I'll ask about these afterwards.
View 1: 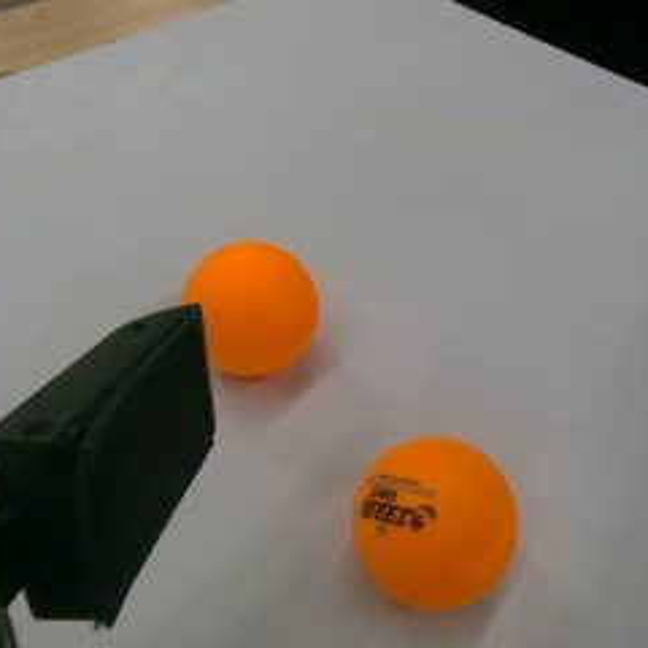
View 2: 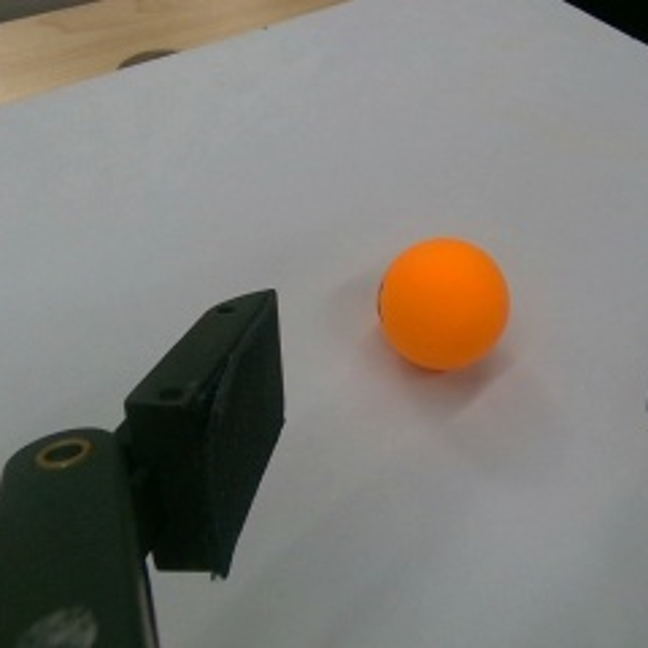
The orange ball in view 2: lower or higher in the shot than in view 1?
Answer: higher
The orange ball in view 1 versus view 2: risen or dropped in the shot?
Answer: dropped
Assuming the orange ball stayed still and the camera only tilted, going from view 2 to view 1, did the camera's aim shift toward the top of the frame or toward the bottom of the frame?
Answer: toward the top of the frame
